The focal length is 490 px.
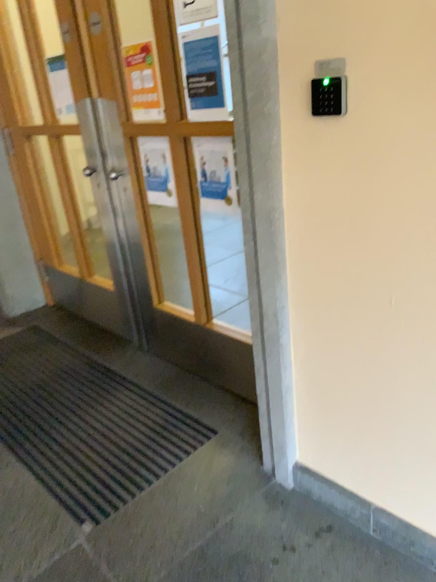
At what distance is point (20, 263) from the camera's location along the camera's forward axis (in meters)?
3.32

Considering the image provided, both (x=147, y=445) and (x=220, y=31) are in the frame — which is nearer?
(x=220, y=31)

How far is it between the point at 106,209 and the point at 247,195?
1.23 meters

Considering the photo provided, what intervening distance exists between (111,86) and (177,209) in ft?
2.03

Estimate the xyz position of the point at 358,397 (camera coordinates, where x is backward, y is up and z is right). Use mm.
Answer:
(-1414, -330, 413)

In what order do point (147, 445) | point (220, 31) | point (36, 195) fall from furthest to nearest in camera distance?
1. point (36, 195)
2. point (147, 445)
3. point (220, 31)

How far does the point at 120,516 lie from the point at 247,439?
58 cm

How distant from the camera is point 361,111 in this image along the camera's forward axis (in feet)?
3.65

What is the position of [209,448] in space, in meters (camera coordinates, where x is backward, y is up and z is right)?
(-1.97, -0.66, -0.03)

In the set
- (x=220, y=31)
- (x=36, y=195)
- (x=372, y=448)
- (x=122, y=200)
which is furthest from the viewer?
(x=36, y=195)

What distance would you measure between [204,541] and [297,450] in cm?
42

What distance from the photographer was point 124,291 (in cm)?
263

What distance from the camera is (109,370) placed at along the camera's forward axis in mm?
2600

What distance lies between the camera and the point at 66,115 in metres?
2.87

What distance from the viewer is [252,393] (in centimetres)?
217

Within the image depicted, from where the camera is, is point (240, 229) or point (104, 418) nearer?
point (240, 229)

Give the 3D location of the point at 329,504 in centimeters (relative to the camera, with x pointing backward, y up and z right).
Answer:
(-162, -73, 37)

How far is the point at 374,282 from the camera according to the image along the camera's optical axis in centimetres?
124

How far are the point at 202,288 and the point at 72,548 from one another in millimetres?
1108

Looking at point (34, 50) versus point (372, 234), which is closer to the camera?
point (372, 234)

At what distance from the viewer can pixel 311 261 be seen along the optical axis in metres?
1.37

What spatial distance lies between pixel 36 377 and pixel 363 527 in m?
1.82

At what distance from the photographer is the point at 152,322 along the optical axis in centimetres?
268
